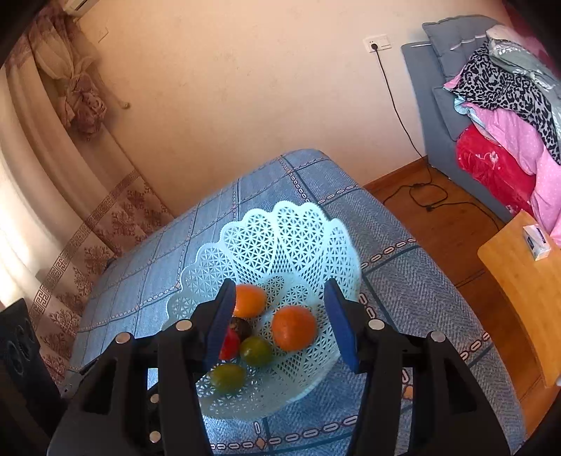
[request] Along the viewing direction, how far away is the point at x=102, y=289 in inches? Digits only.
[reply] 18.8
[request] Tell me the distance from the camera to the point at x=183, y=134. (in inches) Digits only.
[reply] 38.8
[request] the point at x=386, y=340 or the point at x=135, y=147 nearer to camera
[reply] point at x=386, y=340
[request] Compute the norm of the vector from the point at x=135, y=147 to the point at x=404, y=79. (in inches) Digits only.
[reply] 64.4
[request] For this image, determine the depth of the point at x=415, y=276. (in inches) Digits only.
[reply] 6.5
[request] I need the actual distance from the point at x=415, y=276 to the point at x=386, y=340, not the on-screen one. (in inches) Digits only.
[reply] 5.1
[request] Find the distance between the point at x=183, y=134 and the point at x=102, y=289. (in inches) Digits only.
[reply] 33.7
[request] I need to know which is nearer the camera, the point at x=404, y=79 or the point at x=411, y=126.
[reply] point at x=404, y=79
